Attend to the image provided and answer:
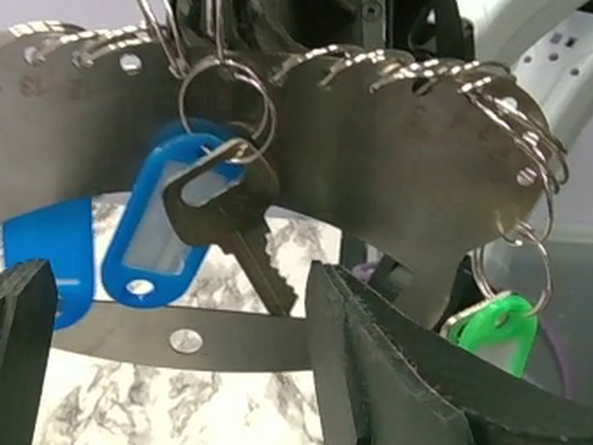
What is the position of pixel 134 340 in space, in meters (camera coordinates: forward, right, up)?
(0.172, -0.041, -0.030)

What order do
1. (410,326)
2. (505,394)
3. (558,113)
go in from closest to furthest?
(505,394) → (410,326) → (558,113)

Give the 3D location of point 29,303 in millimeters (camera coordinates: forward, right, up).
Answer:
(121, -48, -15)

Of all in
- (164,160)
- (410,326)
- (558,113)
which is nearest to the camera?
(410,326)

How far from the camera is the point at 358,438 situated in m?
0.101

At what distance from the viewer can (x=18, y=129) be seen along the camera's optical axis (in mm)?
144

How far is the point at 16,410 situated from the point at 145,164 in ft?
0.197

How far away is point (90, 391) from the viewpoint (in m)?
0.567

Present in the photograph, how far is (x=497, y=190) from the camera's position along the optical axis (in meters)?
0.166

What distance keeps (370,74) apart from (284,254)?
603 millimetres

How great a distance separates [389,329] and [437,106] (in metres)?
0.066

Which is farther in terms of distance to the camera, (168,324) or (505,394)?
(168,324)

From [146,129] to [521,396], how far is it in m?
0.097

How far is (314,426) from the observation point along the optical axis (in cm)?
55.3

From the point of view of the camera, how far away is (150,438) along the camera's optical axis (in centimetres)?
53.1

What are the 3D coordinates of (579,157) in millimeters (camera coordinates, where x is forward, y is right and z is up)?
(765, 296, 70)

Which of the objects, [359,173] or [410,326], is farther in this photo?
[359,173]

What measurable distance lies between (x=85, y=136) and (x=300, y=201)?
0.052 metres

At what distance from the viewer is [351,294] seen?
122 mm

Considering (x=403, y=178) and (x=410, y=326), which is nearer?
(x=410, y=326)

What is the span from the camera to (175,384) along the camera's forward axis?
1.901 ft

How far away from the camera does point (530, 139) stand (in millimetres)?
159

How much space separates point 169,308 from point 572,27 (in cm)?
41.0
